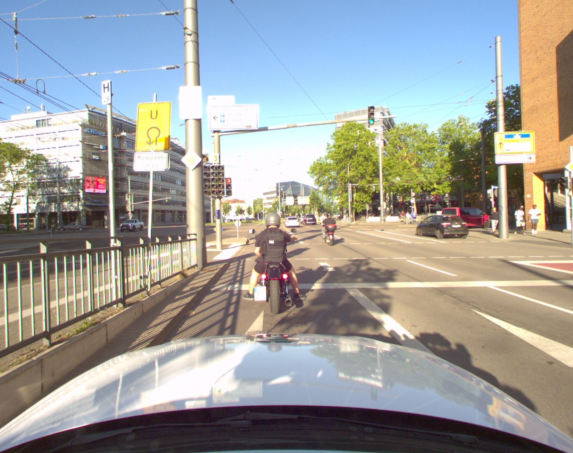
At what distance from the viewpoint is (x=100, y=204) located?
215 ft

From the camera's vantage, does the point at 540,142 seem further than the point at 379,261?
Yes

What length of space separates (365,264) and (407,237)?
40.2 ft

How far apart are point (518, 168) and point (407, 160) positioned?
27031 mm

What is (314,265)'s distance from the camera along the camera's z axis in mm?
9678

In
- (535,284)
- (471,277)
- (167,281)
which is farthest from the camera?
(471,277)

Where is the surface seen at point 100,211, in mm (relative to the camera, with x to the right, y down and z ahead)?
(-44064, -3389, 71350)

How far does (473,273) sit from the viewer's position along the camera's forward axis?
8.47m

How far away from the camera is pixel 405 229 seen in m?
29.4

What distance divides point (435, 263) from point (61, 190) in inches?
2929

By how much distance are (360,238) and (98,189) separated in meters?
62.8

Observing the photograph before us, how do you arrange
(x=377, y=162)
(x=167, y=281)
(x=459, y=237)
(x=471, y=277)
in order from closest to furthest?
(x=167, y=281) → (x=471, y=277) → (x=459, y=237) → (x=377, y=162)

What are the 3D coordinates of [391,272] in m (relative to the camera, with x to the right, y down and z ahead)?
(2.74, 1.19, 8.54)

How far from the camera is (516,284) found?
713cm

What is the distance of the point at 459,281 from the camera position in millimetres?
7426

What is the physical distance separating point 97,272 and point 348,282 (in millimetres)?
5245

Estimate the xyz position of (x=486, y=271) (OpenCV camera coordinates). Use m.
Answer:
(5.25, 1.16, 8.69)

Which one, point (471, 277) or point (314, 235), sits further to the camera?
point (314, 235)

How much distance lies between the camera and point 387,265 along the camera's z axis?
9722 millimetres

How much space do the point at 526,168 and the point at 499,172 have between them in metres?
13.3

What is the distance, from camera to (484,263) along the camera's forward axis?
10.1 meters

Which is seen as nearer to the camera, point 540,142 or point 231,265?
point 231,265

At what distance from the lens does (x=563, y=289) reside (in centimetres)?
667
